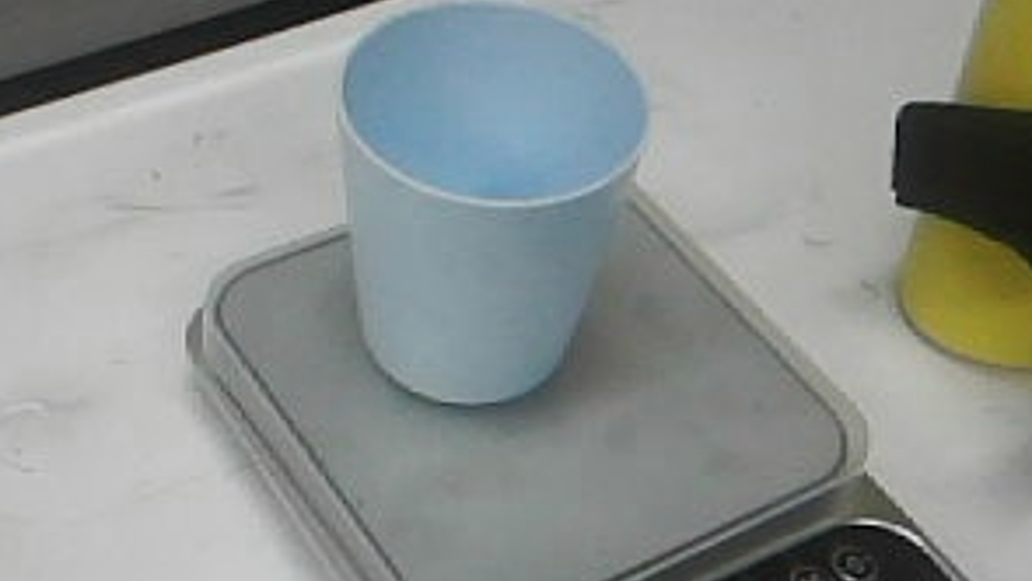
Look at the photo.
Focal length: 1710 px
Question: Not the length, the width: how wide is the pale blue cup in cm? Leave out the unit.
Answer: 6.3

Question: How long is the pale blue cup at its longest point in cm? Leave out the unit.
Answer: 9.9

